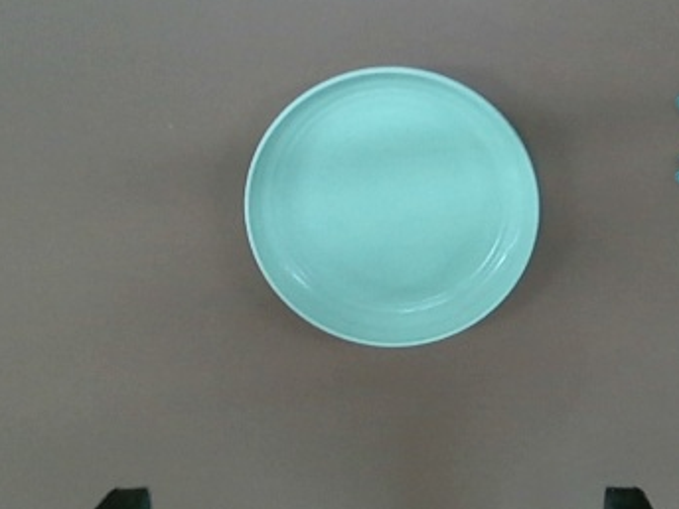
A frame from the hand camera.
Any idea how wide the green plate is?
[1] 7.8 inches [2] 1.7 inches [3] 3.7 inches
[1] 7.8 inches
